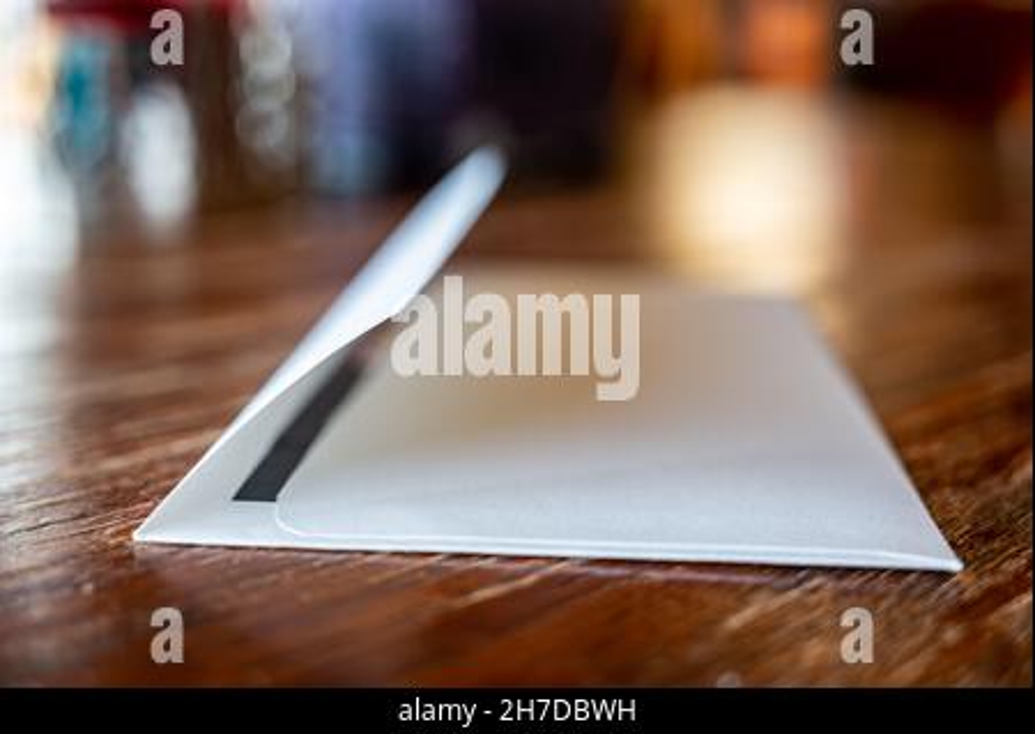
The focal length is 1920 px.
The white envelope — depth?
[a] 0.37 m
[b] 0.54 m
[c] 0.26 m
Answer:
[a]
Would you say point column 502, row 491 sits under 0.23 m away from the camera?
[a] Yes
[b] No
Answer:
[b]
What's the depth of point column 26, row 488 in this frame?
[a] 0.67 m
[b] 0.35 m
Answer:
[b]
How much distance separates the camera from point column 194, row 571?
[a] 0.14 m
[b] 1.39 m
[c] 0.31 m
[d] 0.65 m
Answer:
[c]
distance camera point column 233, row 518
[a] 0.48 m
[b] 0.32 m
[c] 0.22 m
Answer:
[b]
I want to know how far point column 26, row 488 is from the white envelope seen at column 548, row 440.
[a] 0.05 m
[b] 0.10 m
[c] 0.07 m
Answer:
[b]
